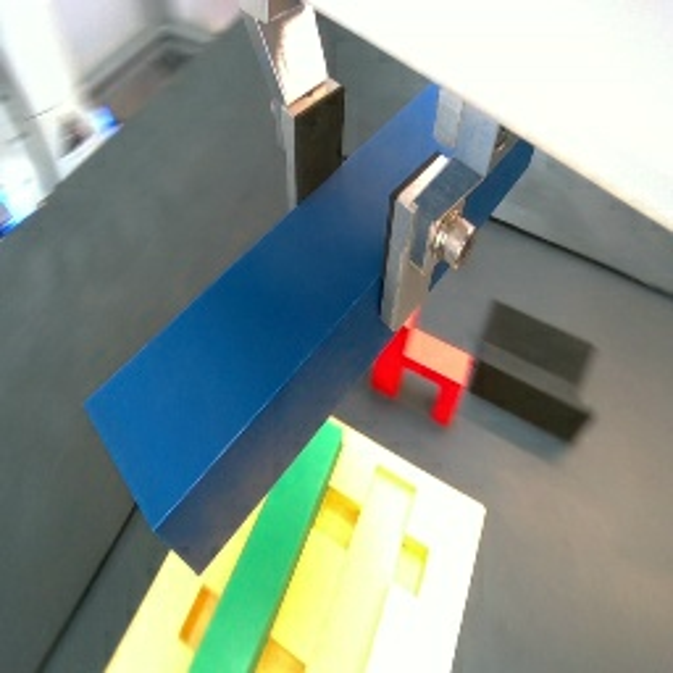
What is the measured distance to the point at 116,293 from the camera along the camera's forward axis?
41.0 centimetres

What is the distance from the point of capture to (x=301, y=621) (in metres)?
0.318

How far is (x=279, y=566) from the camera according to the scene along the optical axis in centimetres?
31.1

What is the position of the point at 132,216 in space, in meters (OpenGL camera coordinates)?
(-0.203, 0.096, -0.425)

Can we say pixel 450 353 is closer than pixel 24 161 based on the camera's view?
Yes

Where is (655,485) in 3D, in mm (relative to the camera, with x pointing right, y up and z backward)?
(342, -114, -426)

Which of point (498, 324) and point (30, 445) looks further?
point (498, 324)

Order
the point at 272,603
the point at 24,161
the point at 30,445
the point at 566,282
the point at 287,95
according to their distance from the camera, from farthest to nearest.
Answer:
the point at 566,282, the point at 24,161, the point at 30,445, the point at 272,603, the point at 287,95

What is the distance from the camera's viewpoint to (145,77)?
34.68 inches

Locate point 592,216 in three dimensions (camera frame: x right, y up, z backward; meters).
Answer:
(0.363, 0.126, -0.560)

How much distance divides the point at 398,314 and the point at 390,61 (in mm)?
580

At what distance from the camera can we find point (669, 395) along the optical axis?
47.5 centimetres

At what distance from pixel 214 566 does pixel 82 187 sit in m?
0.294

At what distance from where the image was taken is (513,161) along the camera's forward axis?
201 millimetres

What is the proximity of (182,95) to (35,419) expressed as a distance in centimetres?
30.4

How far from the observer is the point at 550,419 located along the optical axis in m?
0.439

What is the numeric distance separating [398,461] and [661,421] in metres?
0.321

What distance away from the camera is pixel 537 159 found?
0.575 metres

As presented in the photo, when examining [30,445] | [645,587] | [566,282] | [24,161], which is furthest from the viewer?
[566,282]

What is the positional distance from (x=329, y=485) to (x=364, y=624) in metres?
0.089

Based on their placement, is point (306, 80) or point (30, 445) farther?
point (30, 445)

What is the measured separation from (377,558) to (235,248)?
32.0 cm

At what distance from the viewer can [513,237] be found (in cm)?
59.3
